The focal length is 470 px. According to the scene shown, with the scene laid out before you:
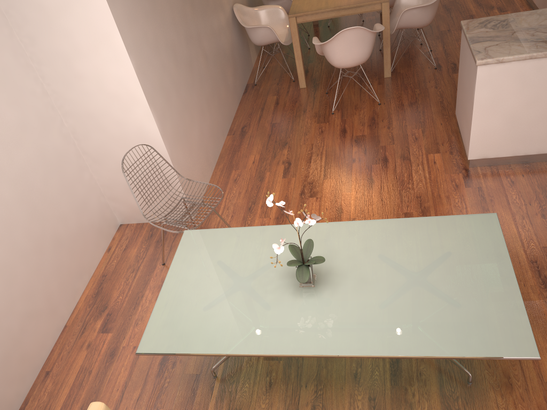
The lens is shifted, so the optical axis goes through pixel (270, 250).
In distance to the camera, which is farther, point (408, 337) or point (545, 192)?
point (545, 192)

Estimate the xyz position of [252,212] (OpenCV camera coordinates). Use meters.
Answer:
(-0.15, -0.32, 3.97)

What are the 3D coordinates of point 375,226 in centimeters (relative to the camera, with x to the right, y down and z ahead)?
(61, -14, 272)

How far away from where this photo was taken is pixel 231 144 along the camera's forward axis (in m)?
4.84

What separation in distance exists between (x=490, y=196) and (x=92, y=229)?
10.2 ft

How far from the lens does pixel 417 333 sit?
216cm

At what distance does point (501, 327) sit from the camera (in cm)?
209

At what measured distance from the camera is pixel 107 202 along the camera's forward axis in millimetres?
4035

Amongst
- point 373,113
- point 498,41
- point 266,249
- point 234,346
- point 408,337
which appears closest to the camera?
point 408,337

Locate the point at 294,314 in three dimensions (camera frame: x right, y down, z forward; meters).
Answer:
(0.12, 0.32, 2.38)

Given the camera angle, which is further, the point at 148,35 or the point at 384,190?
the point at 384,190

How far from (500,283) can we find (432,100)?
2.98 metres

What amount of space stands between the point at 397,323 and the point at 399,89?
3524 millimetres

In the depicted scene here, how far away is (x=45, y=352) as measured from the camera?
323 cm

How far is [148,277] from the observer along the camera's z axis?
3.63m

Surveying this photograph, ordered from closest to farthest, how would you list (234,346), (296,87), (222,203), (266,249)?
(234,346), (266,249), (222,203), (296,87)

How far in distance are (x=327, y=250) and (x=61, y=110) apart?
2.26m

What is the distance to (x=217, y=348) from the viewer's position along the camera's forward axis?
2319 millimetres

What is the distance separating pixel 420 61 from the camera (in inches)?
211

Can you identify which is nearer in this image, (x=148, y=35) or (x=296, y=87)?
(x=148, y=35)

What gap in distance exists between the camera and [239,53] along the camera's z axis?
219 inches

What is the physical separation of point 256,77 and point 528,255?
388 cm

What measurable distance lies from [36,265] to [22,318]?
37cm
